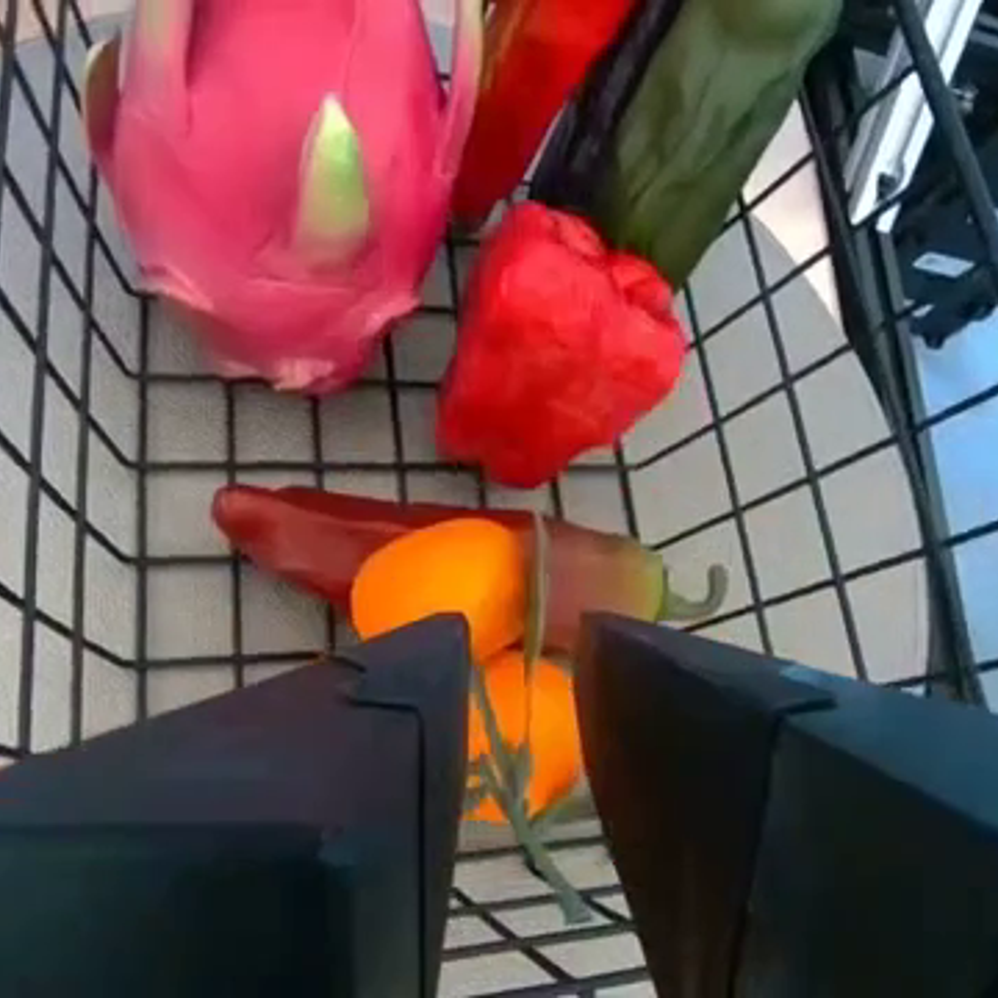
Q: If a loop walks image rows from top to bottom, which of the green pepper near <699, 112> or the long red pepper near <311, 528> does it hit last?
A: the long red pepper
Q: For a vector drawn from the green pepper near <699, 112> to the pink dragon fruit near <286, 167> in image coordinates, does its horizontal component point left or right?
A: left
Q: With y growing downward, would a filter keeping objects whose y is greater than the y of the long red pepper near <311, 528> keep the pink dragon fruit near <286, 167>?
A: no
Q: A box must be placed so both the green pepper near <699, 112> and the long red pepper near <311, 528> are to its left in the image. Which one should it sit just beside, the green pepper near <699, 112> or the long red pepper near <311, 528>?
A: the green pepper
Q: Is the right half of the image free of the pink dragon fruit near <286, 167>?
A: yes
